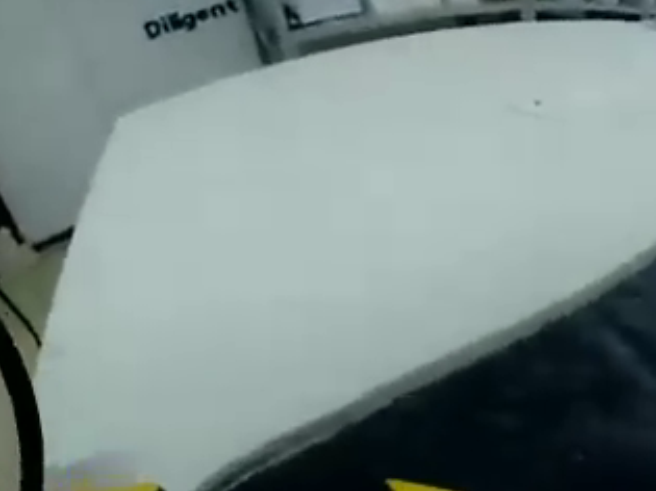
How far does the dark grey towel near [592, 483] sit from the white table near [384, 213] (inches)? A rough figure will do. 8 inches
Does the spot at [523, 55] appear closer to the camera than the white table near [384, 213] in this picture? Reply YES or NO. NO
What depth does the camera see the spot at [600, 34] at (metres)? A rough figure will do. 0.83 metres
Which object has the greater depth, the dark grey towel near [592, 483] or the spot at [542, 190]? The spot at [542, 190]
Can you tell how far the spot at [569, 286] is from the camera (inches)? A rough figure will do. 8 inches
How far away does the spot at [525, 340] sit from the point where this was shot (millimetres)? 169 millimetres
